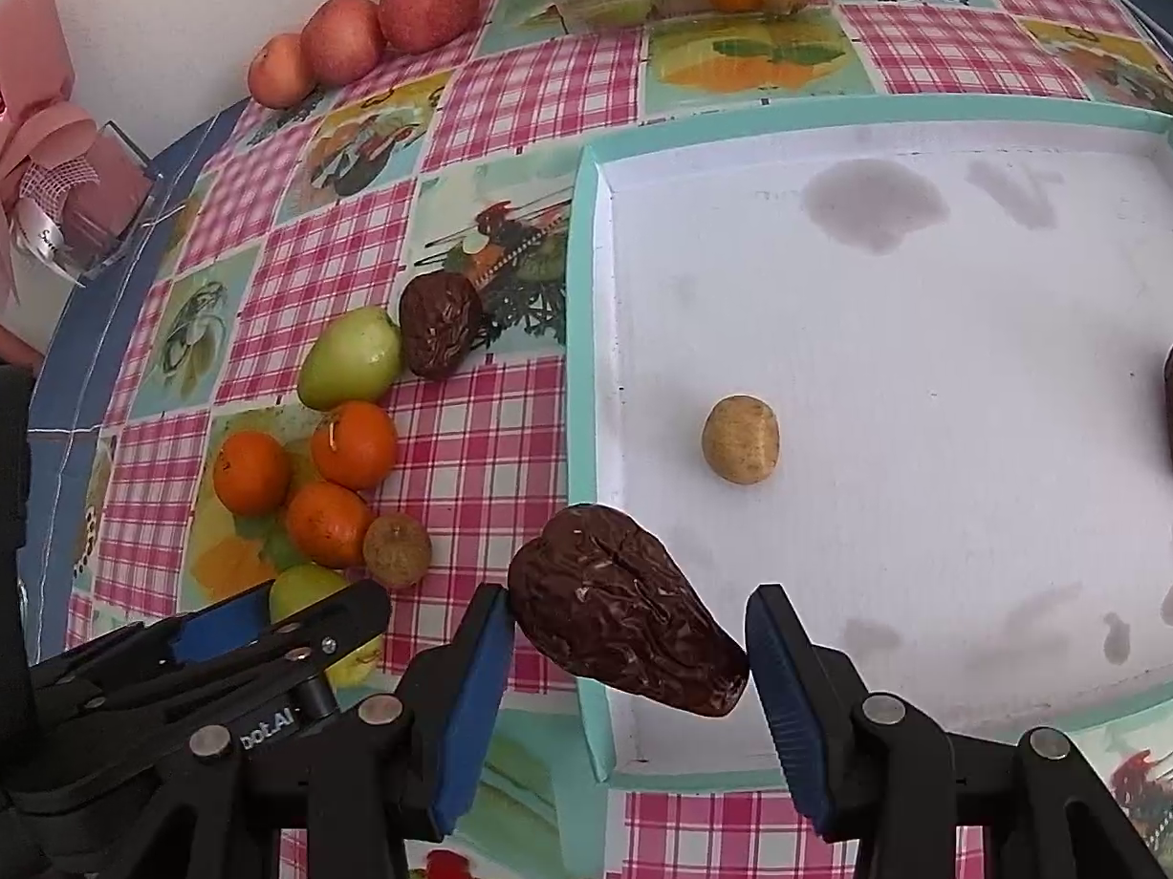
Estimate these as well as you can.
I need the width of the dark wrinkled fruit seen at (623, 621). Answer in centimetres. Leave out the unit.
2.8
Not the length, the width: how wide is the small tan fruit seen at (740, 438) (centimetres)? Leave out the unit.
2.3
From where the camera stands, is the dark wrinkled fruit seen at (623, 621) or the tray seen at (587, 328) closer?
dark wrinkled fruit
